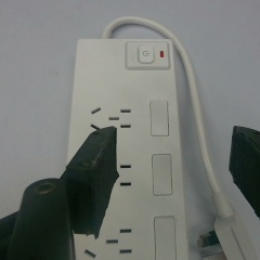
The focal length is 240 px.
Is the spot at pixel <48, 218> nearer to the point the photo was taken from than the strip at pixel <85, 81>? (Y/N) Y
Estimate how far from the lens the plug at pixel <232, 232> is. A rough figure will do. It's about 15 centimetres away.
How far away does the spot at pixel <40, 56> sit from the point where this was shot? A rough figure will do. Approximately 24 centimetres.
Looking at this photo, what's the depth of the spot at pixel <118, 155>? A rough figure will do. I'd estimate 18 centimetres.
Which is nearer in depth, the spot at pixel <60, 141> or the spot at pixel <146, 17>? Closer: the spot at pixel <60, 141>
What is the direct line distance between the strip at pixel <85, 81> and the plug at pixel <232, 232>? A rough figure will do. 16 centimetres
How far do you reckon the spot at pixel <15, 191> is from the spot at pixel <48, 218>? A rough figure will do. Looks like 16 centimetres.
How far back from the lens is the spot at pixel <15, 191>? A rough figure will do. Around 20 centimetres.
